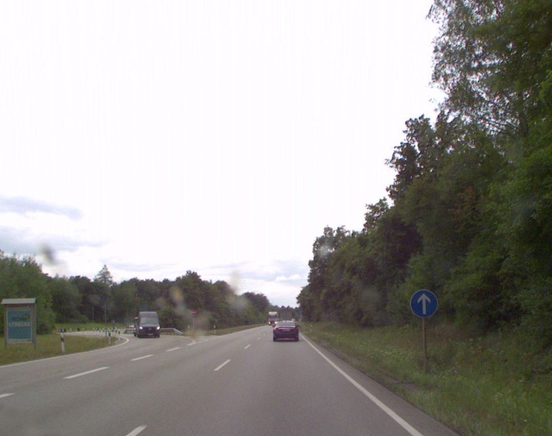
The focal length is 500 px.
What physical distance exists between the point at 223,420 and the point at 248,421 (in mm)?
396

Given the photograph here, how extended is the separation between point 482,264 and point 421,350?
15.9 ft

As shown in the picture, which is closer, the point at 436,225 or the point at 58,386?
the point at 58,386

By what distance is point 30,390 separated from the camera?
1048cm

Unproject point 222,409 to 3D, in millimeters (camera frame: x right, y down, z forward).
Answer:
(-898, 3119, 7798)

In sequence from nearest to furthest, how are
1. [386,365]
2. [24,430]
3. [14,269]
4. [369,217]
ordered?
1. [24,430]
2. [386,365]
3. [369,217]
4. [14,269]

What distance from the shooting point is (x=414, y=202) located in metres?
21.9

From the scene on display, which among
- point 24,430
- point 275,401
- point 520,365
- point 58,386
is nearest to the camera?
point 24,430

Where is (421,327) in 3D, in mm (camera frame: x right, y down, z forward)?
(7390, 5525, 24742)

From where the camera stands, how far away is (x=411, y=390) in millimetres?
9398

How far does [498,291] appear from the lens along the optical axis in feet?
54.0

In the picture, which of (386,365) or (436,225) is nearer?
(386,365)

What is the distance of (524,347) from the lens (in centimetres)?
1296

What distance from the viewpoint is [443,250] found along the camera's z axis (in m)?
23.3

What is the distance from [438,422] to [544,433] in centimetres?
129

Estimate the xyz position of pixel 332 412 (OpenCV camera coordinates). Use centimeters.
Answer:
(89, 300, 740)

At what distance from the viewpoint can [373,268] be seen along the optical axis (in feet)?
119

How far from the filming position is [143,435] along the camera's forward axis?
6.02 meters

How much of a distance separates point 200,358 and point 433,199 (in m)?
11.4

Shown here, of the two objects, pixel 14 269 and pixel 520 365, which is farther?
pixel 14 269

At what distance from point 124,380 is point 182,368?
3.01 metres

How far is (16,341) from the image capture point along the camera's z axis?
94.9 feet

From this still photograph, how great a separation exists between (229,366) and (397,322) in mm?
17682
